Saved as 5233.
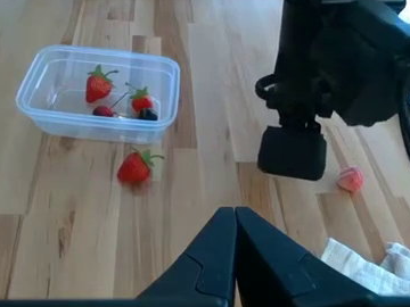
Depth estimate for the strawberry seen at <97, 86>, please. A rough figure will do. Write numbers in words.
Four hundred seventy-one millimetres.
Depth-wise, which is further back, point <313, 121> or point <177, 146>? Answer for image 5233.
Point <177, 146>.
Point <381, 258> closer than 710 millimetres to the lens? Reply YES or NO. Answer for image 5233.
YES.
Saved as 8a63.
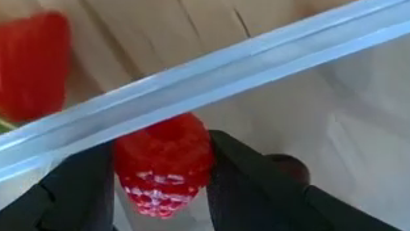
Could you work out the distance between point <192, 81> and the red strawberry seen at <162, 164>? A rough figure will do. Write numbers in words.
Twenty millimetres.
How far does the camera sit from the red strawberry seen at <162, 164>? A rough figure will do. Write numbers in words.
Ninety-five millimetres.
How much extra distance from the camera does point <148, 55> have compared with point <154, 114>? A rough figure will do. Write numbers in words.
Twenty-seven millimetres.
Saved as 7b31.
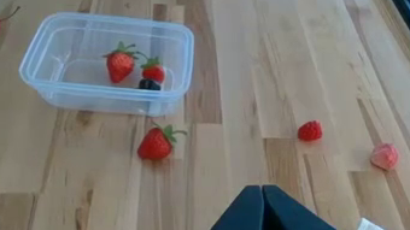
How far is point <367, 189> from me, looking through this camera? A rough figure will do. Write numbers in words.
Four hundred twenty millimetres.
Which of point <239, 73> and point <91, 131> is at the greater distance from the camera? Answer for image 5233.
Point <239, 73>.
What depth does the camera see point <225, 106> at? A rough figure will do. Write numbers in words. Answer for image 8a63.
One hundred thirty millimetres.
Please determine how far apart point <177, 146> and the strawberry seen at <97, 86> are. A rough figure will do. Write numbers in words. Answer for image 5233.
One hundred twenty-eight millimetres.
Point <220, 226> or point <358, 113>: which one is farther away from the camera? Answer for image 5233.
Point <358, 113>.
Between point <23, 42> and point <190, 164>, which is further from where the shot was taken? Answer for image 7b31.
Point <23, 42>.
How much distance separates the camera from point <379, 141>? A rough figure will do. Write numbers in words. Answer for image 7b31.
Four hundred sixty-eight millimetres.
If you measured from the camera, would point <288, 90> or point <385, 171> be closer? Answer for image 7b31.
Point <385, 171>.
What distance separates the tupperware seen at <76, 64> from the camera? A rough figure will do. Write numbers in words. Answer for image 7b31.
Four hundred ninety millimetres.
